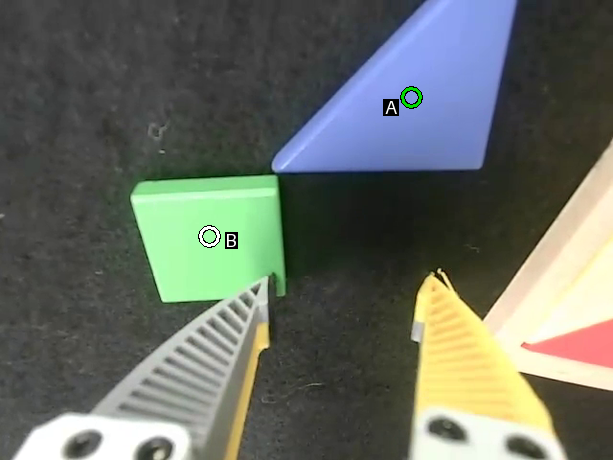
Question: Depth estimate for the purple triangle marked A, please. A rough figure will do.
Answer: about 4 in

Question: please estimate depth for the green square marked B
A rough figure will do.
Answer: about 4 in

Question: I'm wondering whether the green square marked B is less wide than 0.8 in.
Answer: no

